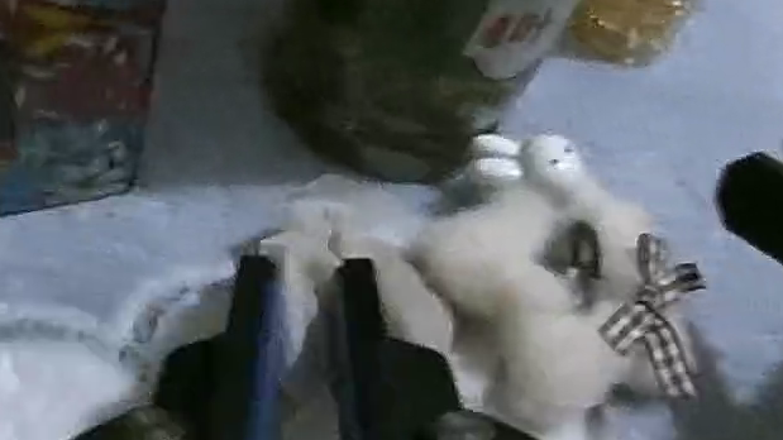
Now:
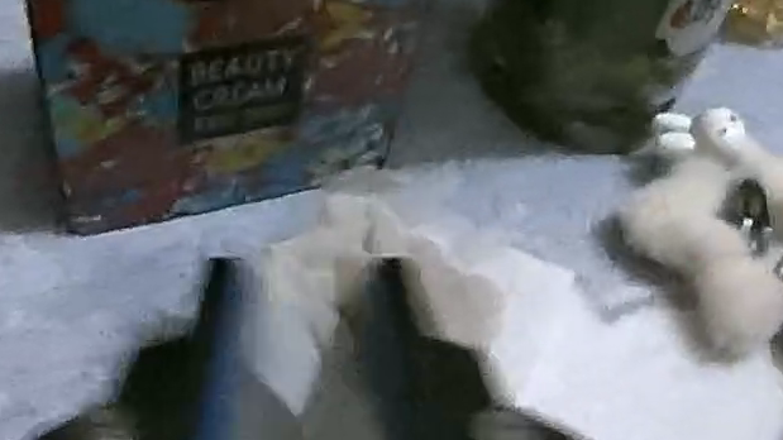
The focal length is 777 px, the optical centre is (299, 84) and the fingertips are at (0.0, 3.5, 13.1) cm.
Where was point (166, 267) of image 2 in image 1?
out of view
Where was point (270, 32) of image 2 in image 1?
out of view
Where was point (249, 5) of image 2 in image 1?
out of view
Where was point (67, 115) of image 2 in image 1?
out of view
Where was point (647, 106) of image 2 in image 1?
[464, 129]
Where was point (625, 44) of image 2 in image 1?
[435, 59]
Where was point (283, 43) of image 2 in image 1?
out of view
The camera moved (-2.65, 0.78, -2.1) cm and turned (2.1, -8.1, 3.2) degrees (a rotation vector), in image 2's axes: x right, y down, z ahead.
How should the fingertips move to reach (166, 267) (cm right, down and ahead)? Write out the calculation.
In image 1: out of view, so can't triangulate
Depth ≈ 13.9 cm
Right of the camera = (x - centre x) * depth / focal length = (166 - 299) * 13.9 / 777 = -2.4 cm
Down from the camera = (y - centre y) * depth / focal length = (267 - 84) * 13.9 / 777 = 3.3 cm
From the fingertips = (right, down, depth) - fingertips = (-2.4, 3.3, 13.9) - (0.0, 3.5, 13.1) = (-2.4, -0.2, 0.8) cm
Between the fingers? maybe
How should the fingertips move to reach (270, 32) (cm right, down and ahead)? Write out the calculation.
In image 1: out of view, so can't triangulate
Depth ≈ 12.3 cm
Right of the camera = (x - centre x) * depth / focal length = (270 - 299) * 12.3 / 777 = -0.5 cm
Down from the camera = (y - centre y) * depth / focal length = (32 - 84) * 12.3 / 777 = -0.8 cm
From the fingertips = (right, down, depth) - fingertips = (-0.5, -0.8, 12.3) - (0.0, 3.5, 13.1) = (-0.5, -4.3, -0.8) cm
Between the fingers? no
